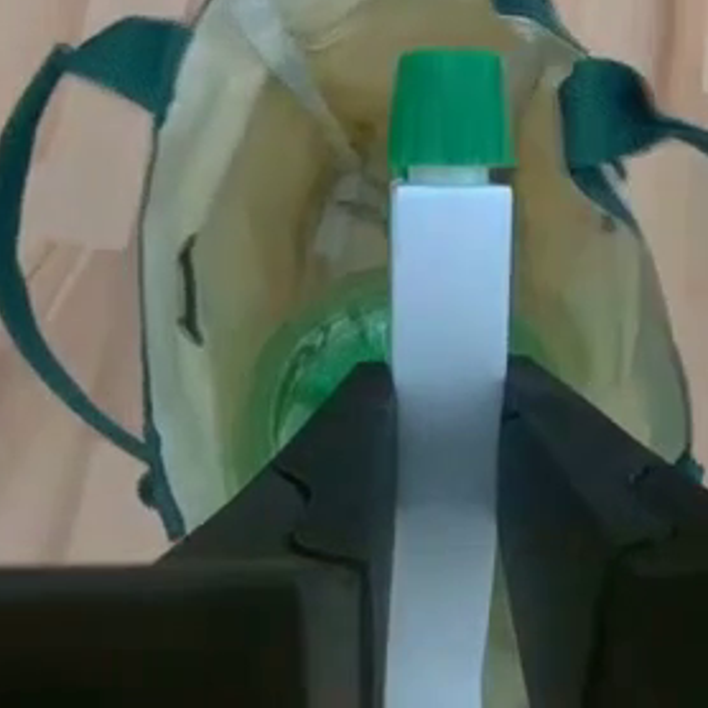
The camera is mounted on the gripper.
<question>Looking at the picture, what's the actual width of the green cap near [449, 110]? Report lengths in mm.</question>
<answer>13 mm</answer>
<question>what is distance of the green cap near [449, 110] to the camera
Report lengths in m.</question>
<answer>0.096 m</answer>
